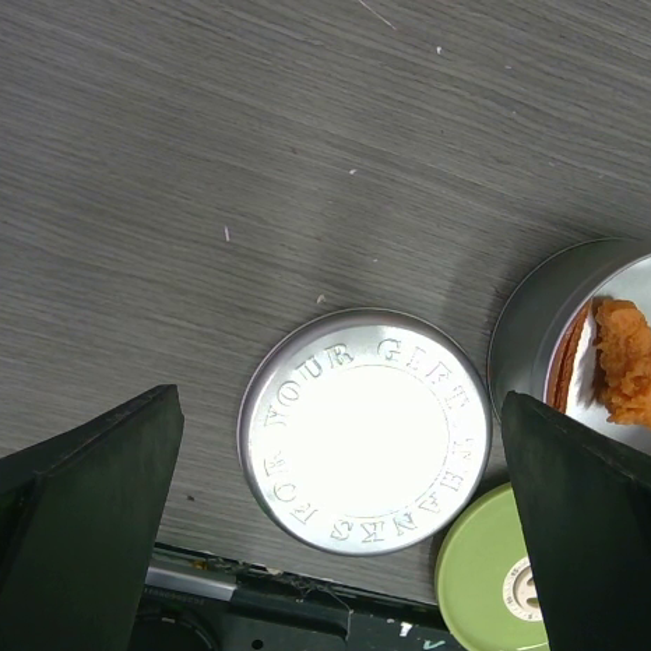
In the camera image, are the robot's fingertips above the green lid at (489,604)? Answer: Yes.
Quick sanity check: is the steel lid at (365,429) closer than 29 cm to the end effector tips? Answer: yes
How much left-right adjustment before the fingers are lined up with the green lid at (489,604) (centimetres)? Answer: The side-to-side move that centers the gripper on the green lid at (489,604) is 8.3 cm to the right.
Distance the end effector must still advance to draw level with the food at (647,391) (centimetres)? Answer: Ignoring sideways offset, the food at (647,391) is ahead of the fingertips along the approach axis by 6.9 cm.
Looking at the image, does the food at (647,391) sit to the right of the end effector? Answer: yes
